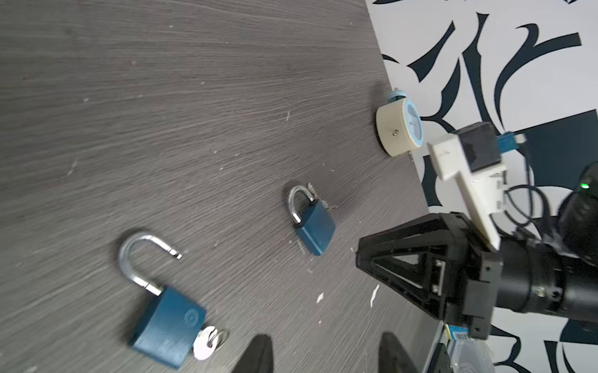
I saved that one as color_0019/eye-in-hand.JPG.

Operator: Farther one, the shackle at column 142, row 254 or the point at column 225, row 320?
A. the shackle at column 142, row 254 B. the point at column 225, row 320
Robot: B. the point at column 225, row 320
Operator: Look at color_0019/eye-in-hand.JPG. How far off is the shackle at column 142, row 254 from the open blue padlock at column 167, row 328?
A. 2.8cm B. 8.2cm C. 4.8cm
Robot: C. 4.8cm
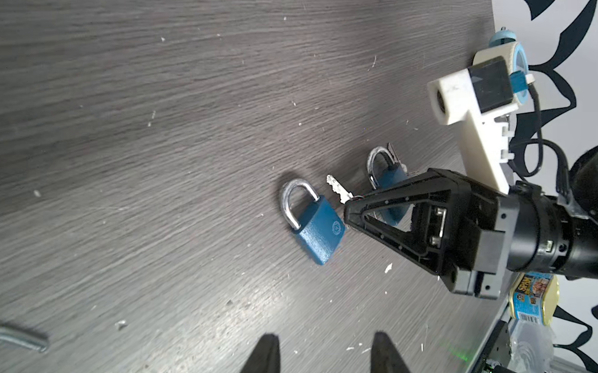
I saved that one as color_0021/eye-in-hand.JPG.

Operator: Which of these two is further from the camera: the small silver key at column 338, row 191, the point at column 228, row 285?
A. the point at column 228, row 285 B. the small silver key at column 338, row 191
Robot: B. the small silver key at column 338, row 191
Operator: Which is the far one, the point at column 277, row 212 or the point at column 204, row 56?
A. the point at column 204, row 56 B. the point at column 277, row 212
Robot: B. the point at column 277, row 212
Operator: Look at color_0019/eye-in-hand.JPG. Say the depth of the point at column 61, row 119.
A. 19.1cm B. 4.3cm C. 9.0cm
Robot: A. 19.1cm
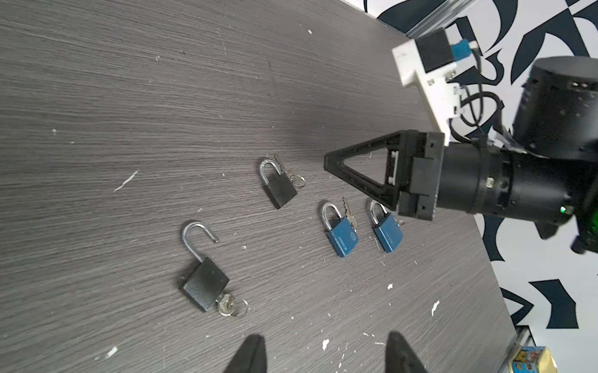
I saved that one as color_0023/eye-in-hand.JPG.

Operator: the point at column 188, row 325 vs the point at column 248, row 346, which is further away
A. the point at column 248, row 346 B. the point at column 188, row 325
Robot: B. the point at column 188, row 325
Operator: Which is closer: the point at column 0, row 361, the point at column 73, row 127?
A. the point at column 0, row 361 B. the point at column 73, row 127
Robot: A. the point at column 0, row 361
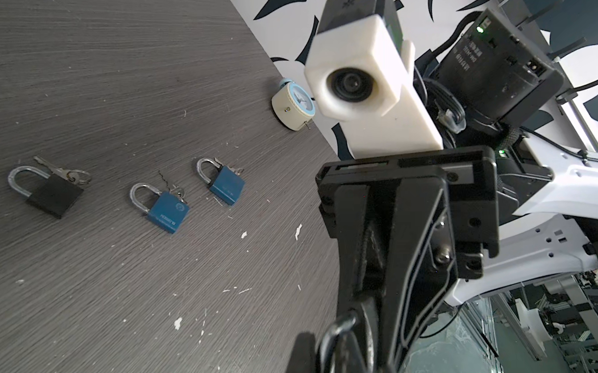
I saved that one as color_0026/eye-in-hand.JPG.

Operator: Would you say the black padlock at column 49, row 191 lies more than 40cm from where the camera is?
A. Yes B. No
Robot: B. No
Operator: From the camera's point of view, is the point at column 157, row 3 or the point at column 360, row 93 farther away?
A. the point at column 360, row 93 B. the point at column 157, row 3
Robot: B. the point at column 157, row 3
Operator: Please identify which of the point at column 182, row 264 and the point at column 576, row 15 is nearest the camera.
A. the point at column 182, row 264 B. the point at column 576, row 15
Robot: A. the point at column 182, row 264
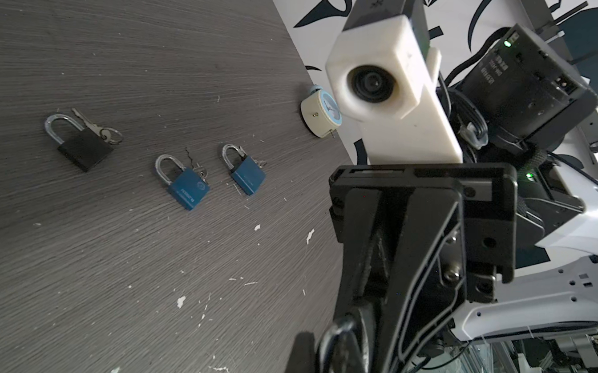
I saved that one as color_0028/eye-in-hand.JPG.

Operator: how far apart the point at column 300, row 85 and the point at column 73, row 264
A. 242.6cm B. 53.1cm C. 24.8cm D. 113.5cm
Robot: B. 53.1cm
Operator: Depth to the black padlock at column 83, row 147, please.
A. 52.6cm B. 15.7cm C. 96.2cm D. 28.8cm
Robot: D. 28.8cm
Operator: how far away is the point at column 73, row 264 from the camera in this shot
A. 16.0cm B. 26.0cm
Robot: B. 26.0cm
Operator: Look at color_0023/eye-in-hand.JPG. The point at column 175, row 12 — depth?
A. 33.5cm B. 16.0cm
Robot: A. 33.5cm
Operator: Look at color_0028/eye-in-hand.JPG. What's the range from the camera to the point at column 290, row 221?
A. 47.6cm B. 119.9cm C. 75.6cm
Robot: A. 47.6cm
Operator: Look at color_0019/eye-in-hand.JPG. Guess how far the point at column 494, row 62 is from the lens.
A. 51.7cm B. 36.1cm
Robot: A. 51.7cm
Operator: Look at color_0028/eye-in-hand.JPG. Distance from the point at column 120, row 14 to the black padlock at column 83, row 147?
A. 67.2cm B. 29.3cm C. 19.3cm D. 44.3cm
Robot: C. 19.3cm
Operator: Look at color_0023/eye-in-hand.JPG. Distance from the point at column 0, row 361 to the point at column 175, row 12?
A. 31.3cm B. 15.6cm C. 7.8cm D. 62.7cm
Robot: A. 31.3cm
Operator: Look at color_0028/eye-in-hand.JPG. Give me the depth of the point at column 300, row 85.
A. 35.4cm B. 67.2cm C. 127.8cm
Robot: B. 67.2cm
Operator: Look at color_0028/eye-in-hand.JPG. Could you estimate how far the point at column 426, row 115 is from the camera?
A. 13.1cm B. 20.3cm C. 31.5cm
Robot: A. 13.1cm
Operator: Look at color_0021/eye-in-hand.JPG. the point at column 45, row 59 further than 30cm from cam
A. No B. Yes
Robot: A. No
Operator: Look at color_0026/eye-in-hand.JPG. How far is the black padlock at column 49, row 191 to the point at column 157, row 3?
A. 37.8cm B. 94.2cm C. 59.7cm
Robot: A. 37.8cm
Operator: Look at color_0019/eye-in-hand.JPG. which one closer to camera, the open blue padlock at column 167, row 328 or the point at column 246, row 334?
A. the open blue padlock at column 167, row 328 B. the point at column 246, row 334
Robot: A. the open blue padlock at column 167, row 328
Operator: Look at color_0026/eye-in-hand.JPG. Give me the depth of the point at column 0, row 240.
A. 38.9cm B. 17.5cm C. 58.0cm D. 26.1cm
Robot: D. 26.1cm
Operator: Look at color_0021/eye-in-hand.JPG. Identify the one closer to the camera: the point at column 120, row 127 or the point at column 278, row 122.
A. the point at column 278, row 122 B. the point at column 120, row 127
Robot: B. the point at column 120, row 127
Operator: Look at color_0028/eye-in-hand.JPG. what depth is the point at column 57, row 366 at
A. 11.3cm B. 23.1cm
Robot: B. 23.1cm
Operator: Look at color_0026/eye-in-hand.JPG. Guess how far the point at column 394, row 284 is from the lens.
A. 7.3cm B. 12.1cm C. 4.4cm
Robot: B. 12.1cm
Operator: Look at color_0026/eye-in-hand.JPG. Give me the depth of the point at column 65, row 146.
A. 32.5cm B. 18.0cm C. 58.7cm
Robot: A. 32.5cm
